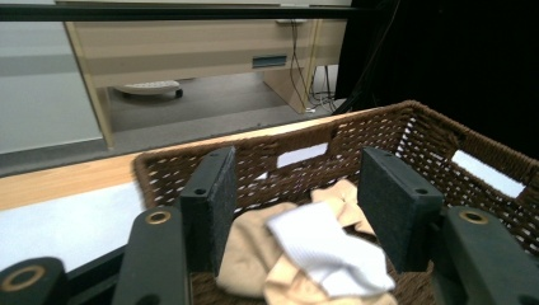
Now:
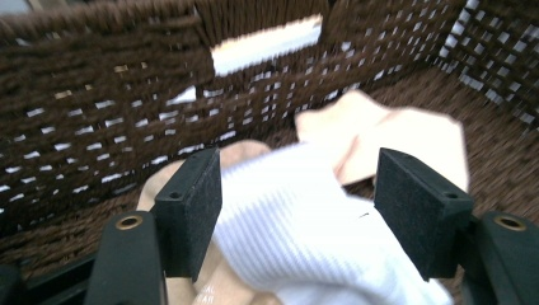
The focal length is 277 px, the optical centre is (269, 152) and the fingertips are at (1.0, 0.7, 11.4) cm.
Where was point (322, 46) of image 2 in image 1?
[326, 156]
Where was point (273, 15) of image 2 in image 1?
[306, 143]
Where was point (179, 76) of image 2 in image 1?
[262, 167]
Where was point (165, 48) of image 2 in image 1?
[260, 155]
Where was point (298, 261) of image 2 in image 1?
[318, 252]
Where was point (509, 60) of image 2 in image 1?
[426, 167]
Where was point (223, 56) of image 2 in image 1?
[282, 159]
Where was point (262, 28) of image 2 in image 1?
[300, 148]
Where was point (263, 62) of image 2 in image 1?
[299, 162]
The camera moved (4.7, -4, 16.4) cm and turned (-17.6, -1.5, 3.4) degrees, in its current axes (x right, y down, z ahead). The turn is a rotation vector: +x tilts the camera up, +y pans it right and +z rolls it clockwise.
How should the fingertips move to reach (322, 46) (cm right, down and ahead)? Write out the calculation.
In image 1: (326, 156)
Lens distortion: small
Corrected for the turn = (326, 156) rotated by (17.6, 1.5, -3.4) degrees = (334, 64)
Parallax in y = 64 - 46 = 18 px
Pixels from centre = 64 - 152 = -88 px
Depth = (focal length × move down - pixels from centre × move ahead) / parallax = (277 × (-4) - (-88) × 16.4) / 18 = (-1108 - (-1443.2)) / 18 = 335.2 / 18 = 18.6 cm
Right of the camera = (x - centre x) × depth / focal length = (322 - 269) × 18.6 / 277 = 3.6 cm
Down from the camera = (y - centre y) × depth / focal length = (46 - 152) × 18.6 / 277 = -7.1 cm
Offset = (right, down, depth) - fingertips = (3.6, -7.1, 18.6) - (1.0, 0.7, 11.4) = (2.6, -7.8, 7.2) cm
If I closed now, would that point be between the fingertips? no
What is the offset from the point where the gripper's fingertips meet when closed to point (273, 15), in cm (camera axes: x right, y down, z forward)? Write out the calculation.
In image 1: (306, 143)
Lens distortion: small
Corrected for the turn = (306, 143) rotated by (17.6, 1.5, -3.4) degrees = (313, 51)
Parallax in x = 313 - 273 = 40 px
Pixels from centre = 313 - 269 = 44 px
Depth = (focal length × move right - pixels from centre × move ahead) / parallax = (277 × 4.7 - 44 × 16.4) / 40 = (1301.9 - 721.6) / 40 = 580.3 / 40 = 14.5 cm
Right of the camera = (x - centre x) × depth / focal length = (273 - 269) × 14.5 / 277 = 0.2 cm
Down from the camera = (y - centre y) × depth / focal length = (15 - 152) × 14.5 / 277 = -7.2 cm
Offset = (right, down, depth) - fingertips = (0.2, -7.2, 14.5) - (1.0, 0.7, 11.4) = (-0.8, -7.9, 3.1) cm
If I closed now, would that point be between the fingertips? no
